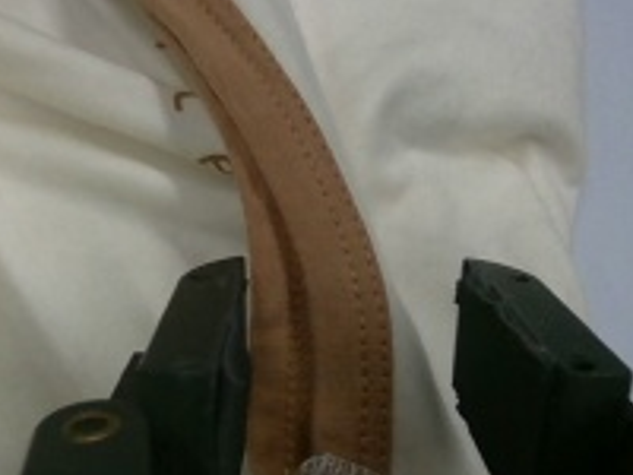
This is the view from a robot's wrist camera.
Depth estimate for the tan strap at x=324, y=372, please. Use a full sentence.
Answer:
The scene depth at the tan strap at x=324, y=372 is 9.8 cm.
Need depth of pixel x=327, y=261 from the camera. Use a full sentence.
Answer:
The camera is separated from pixel x=327, y=261 by 10.2 cm.
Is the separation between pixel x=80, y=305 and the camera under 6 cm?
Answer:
No
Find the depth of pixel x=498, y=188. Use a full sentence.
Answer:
The scene depth at pixel x=498, y=188 is 14.2 cm.
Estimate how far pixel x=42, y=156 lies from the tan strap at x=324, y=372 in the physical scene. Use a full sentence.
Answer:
The distance separating the tan strap at x=324, y=372 and pixel x=42, y=156 is roughly 6.1 cm.
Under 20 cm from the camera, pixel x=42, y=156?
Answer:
Yes
